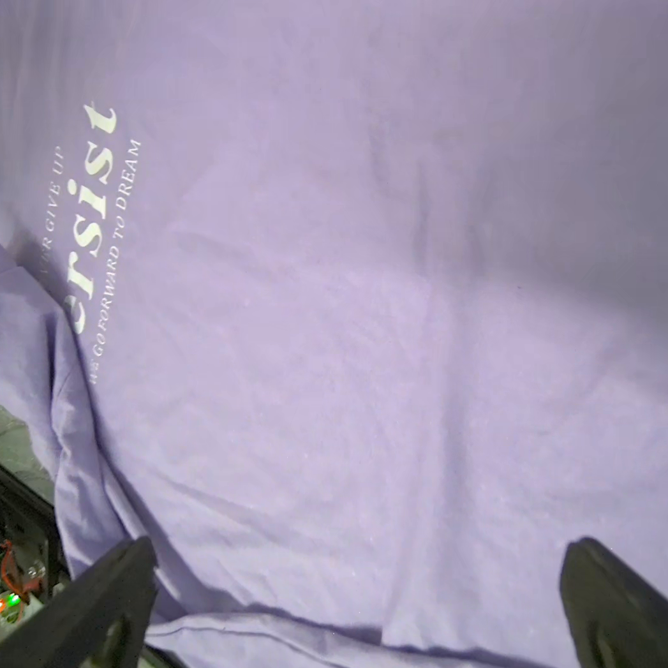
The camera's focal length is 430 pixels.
For a straight-on approach to the lavender shirt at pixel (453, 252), what lateral and vertical repositioning does the gripper need first?
A. 0.040 metres to the right; 0.029 metres up
B. 0.040 metres to the right; 0.029 metres down
C. 0.040 metres to the left; 0.029 metres up
D. 0.040 metres to the left; 0.029 metres down
Answer: A. 0.040 metres to the right; 0.029 metres up
If the hand keeps moving straight where it points, how far until the fingertips are level with the lavender shirt?
A. 0.265 metres
B. 0.405 metres
C. 0.114 metres
D. 0.174 metres
Answer: C. 0.114 metres
